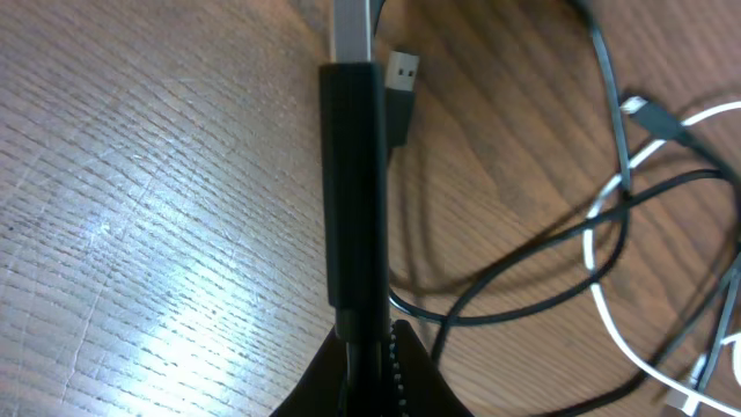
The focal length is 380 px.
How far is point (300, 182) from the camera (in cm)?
14.8
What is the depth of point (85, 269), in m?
0.14
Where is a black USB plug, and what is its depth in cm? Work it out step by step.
Pixel: (402, 61)
Edges: (393, 148), (404, 53)
Apparent size = √((404 − 393)² + (148 − 53)²) = 96 px
True size ≈ 3.5 cm
Distance = focal length × true size ÷ apparent size = 380 × 3.5 ÷ 96 = 13.9 cm
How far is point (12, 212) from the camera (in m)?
0.13
